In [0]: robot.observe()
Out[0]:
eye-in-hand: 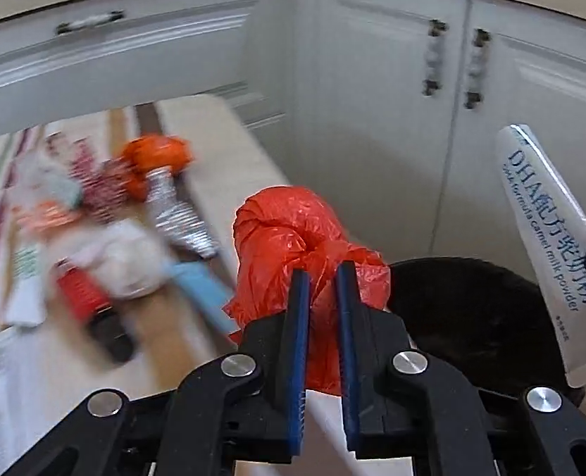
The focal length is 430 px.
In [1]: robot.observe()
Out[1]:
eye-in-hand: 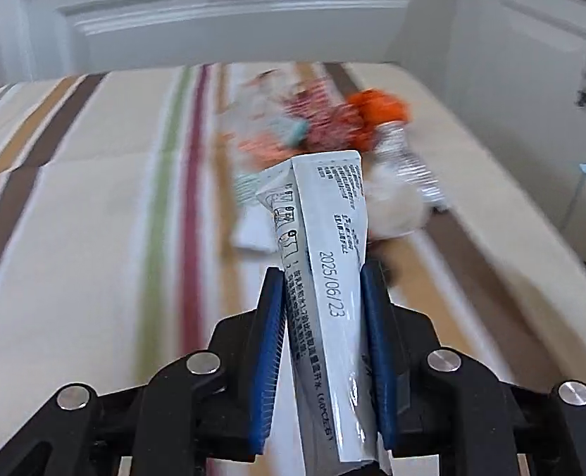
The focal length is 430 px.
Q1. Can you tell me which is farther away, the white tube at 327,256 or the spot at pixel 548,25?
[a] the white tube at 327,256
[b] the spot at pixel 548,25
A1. [b]

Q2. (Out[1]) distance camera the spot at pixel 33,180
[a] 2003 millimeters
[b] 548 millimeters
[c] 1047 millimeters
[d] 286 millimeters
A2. [d]

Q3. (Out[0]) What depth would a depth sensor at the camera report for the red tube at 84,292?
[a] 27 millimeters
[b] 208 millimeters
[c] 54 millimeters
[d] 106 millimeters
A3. [b]

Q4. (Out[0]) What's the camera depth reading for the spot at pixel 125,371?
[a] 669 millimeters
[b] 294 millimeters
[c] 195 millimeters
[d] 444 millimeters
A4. [c]

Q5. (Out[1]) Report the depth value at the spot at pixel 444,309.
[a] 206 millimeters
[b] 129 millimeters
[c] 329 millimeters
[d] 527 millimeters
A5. [a]

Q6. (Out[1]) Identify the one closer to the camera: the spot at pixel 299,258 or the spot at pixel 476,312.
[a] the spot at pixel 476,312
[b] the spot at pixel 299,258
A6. [b]

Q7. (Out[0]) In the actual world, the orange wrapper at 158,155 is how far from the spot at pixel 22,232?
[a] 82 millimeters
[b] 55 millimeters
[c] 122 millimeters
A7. [c]

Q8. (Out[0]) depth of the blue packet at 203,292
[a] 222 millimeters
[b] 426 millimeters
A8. [a]

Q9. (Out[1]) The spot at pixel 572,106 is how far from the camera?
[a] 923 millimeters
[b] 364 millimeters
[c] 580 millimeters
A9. [c]

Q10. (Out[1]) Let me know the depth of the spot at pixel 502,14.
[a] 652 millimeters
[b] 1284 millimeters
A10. [a]

